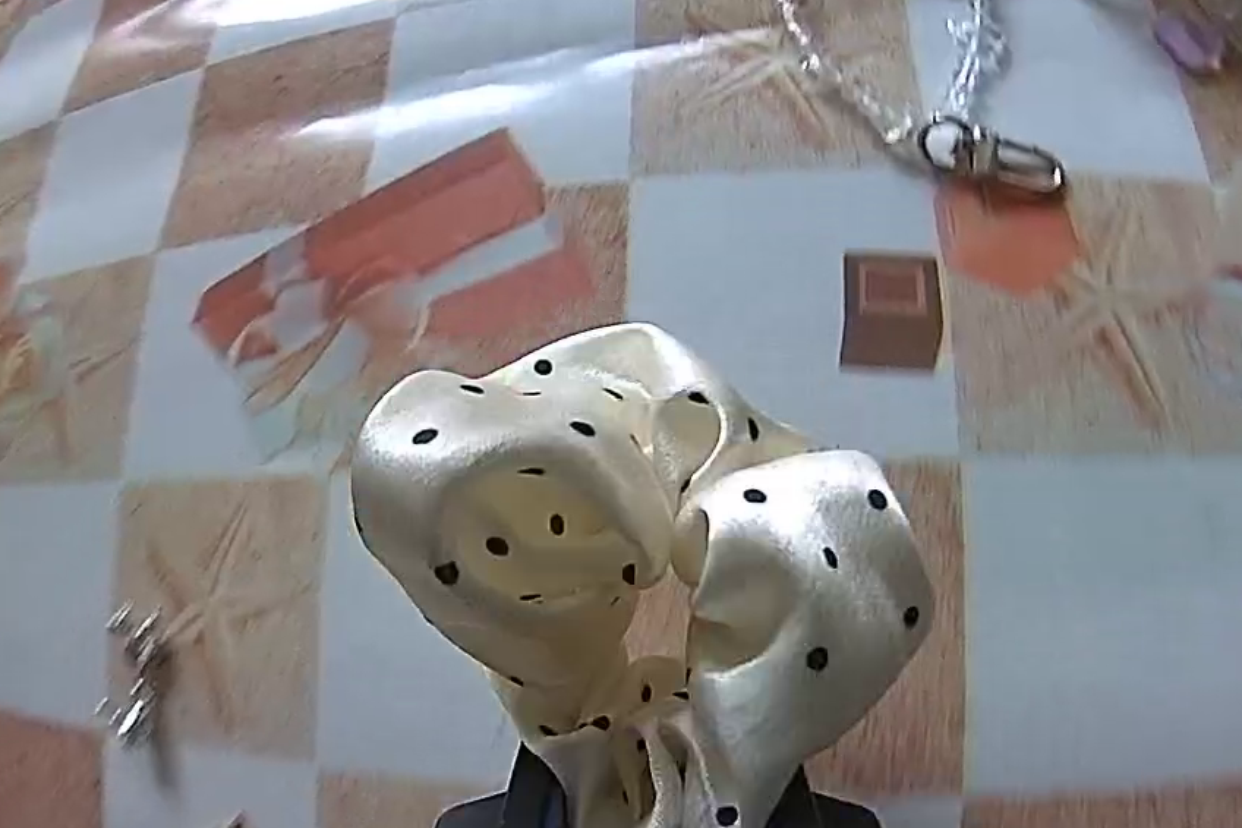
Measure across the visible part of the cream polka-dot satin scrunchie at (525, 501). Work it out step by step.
Actual span ≈ 4.7 cm
Edge pixels: (534, 750), (930, 592)
Span in pixels = √((930 − 534)² + (750 − 592)²) = 426 px
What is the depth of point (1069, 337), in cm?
16.6
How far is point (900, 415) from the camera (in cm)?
17.0
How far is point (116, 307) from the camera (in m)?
0.21
